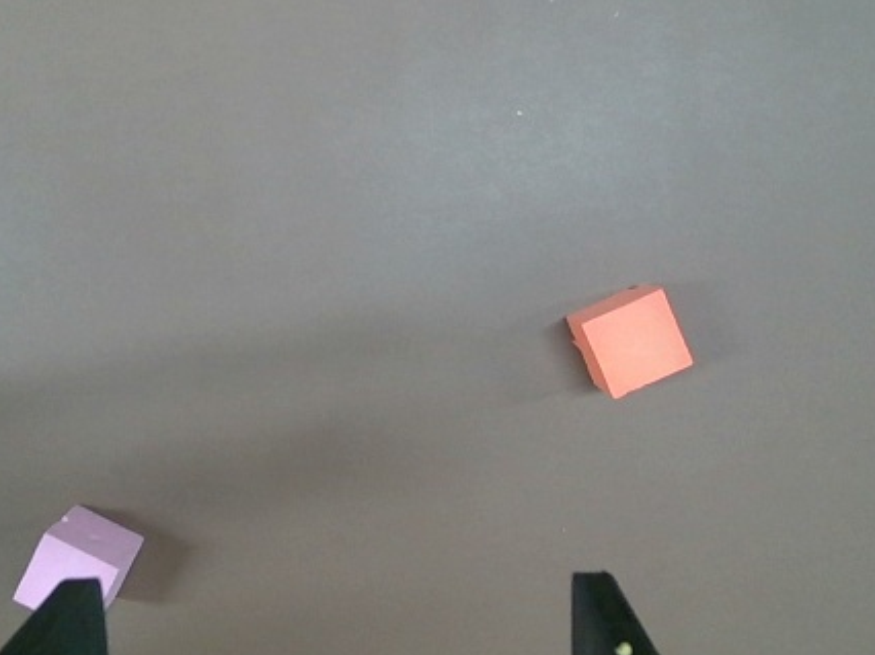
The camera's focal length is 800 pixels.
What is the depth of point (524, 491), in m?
0.628
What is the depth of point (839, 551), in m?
0.624
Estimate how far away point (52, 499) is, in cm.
64.1
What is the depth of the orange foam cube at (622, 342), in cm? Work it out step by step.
Physical span: about 6.7 cm
Edge pixels: (586, 358), (675, 320)
Span in pixels = sqrt((675 - 586)^2 + (358 - 320)^2) = 97 px
Depth = focal length * physical span / span in pixels = 800 * 6.7 / 97 = 55.3 cm
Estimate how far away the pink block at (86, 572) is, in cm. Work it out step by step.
Physical span: about 6.5 cm
Edge pixels: (38, 548), (117, 588)
Span in pixels = sqrt((117 - 38)^2 + (588 - 548)^2) = 89 px
Depth = focal length * physical span / span in pixels = 800 * 6.5 / 89 = 58.4 cm
